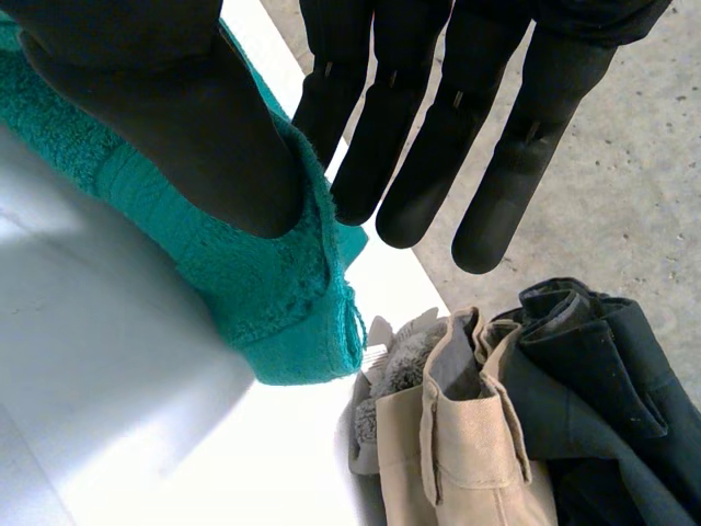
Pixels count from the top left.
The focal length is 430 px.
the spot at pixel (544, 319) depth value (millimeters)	266
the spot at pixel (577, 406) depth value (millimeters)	210
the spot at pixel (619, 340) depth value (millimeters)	200
